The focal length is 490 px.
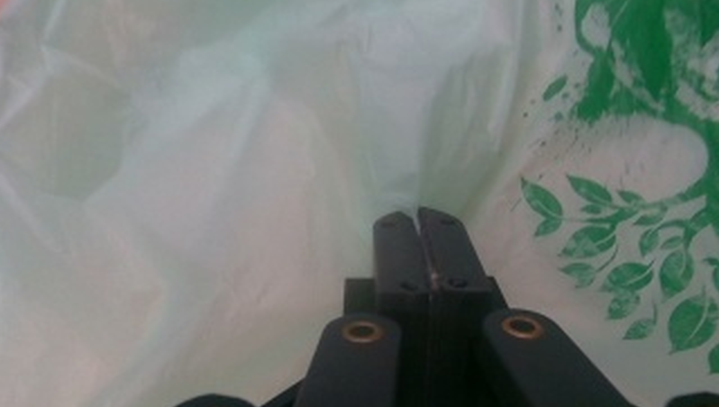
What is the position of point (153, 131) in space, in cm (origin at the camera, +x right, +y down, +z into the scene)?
(-5.7, -2.0, 13.7)

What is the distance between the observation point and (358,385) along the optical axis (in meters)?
0.059

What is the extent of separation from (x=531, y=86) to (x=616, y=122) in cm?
2.2

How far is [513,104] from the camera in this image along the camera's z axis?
0.400ft

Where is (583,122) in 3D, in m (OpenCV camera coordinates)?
(0.055, -0.020, 0.119)

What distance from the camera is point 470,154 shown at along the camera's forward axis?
0.119 m

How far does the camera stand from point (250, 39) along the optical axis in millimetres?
143

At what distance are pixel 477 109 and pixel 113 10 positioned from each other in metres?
0.106

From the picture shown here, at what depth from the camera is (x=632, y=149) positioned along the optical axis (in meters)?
0.114

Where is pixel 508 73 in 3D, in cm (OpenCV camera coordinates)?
(3.8, -3.3, 12.4)

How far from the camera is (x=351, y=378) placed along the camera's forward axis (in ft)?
0.196

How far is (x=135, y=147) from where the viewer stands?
136 mm

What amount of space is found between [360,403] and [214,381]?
0.182 feet

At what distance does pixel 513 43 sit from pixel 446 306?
0.259ft

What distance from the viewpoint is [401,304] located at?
0.078 m

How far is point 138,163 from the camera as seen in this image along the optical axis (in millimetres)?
134
